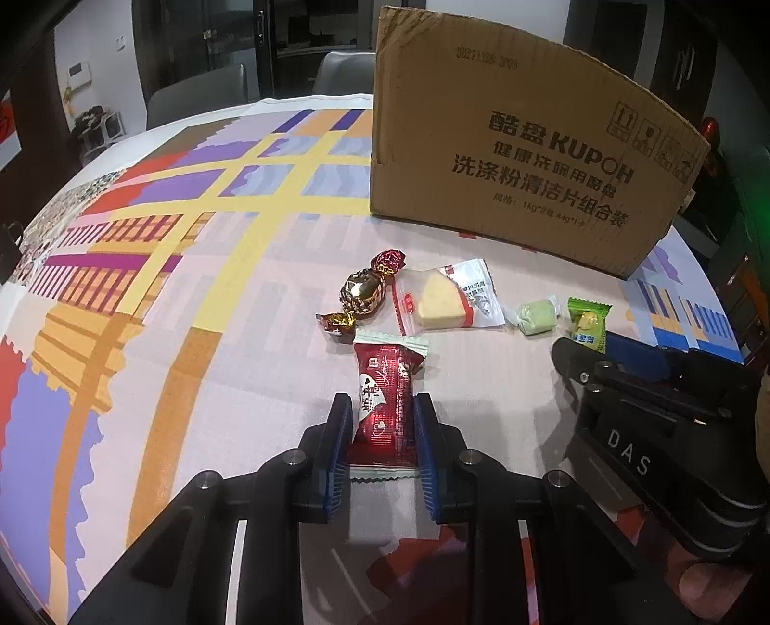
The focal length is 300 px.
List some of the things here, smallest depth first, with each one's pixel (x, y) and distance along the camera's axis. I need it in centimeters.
gold wrapped candy: [363, 292]; 14.6 cm
pale green wrapped candy: [540, 316]; 15.1 cm

